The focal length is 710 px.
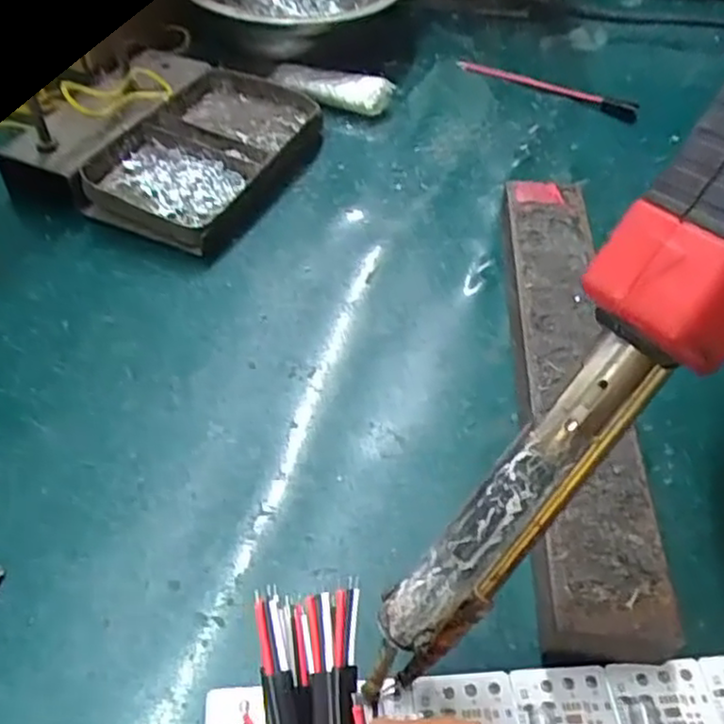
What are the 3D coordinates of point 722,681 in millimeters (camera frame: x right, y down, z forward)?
(94, 83, 184)

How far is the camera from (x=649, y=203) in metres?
0.14

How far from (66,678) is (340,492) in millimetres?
88

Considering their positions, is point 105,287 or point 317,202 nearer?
point 105,287

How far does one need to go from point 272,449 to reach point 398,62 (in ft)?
0.88

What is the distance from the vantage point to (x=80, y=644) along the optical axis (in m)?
0.18

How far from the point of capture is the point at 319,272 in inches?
11.13

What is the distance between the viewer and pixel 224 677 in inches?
7.07

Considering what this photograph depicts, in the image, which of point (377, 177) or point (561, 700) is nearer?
point (561, 700)

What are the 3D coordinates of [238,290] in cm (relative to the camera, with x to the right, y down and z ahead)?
(-4.8, -2.8, 27.4)

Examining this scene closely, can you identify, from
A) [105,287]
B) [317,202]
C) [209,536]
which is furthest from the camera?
[317,202]

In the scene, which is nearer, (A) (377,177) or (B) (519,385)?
(B) (519,385)

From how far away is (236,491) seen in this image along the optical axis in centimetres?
21.5

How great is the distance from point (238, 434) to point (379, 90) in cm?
21.0

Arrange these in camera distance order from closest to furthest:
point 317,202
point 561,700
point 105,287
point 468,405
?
point 561,700 → point 468,405 → point 105,287 → point 317,202

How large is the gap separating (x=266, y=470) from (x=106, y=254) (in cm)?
12.6

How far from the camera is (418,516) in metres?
0.21

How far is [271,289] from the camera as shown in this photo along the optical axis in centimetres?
27.6

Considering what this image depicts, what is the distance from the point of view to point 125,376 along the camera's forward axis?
0.24 meters

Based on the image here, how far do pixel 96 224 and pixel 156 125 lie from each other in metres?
0.06

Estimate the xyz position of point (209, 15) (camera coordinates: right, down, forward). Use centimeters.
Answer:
(-7.9, -18.0, 36.6)

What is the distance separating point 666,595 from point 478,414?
0.267 ft

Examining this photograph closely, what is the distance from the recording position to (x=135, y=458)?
0.22 metres
